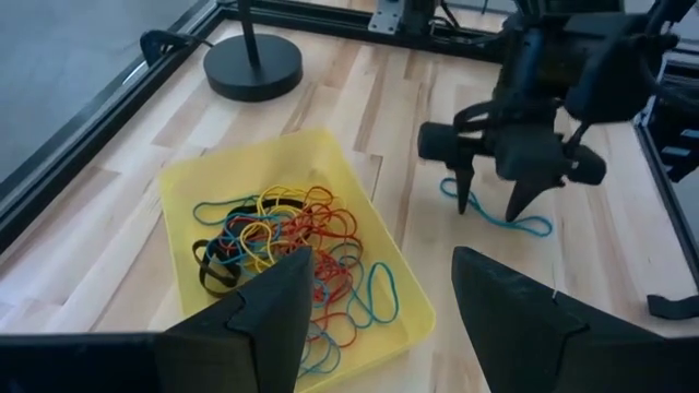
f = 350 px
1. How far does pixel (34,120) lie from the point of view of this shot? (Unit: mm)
Approx. 1735 mm.
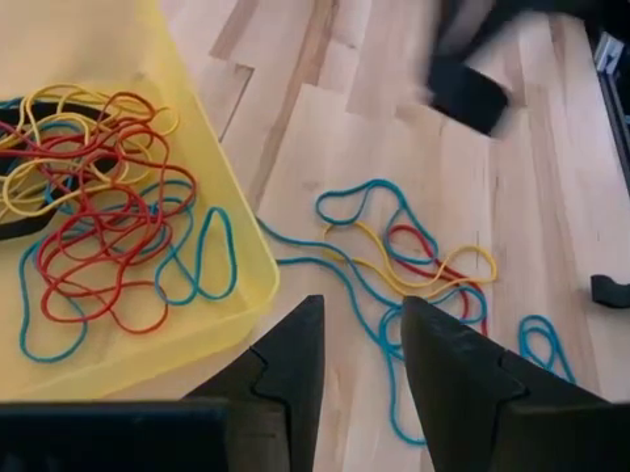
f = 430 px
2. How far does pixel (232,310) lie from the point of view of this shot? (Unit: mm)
Approx. 258 mm.
